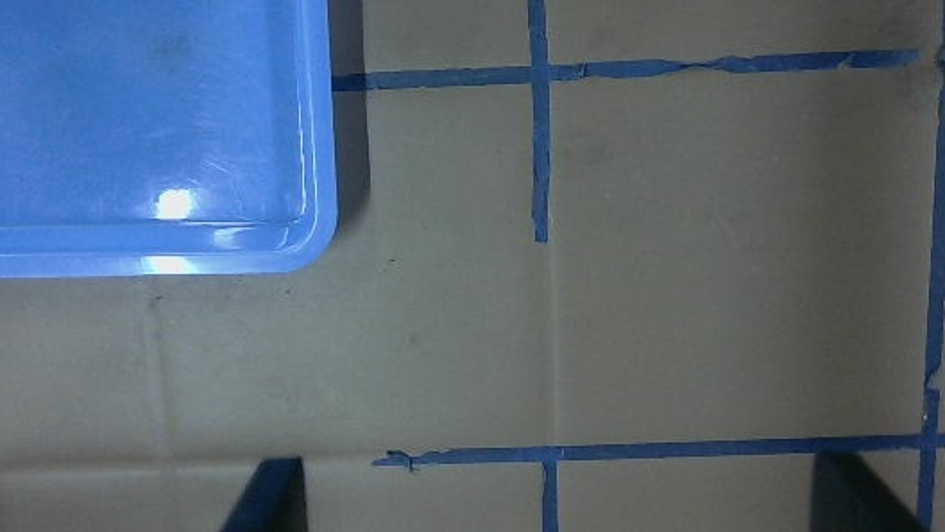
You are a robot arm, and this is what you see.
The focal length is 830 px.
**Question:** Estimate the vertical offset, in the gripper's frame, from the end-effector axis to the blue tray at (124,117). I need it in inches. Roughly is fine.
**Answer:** Up by 2 inches

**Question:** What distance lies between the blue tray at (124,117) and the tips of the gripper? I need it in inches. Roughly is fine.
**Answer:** About 17 inches

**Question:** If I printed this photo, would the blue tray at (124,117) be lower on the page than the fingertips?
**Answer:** No

